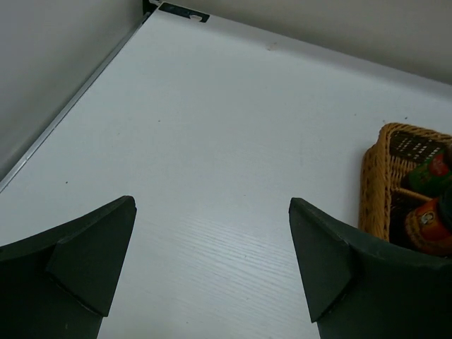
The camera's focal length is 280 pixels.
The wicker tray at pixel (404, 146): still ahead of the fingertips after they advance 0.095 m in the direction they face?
yes

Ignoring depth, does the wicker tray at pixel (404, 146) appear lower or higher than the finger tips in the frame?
higher

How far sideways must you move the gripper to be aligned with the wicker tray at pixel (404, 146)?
right by 29.2 cm

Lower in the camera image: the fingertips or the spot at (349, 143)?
the fingertips

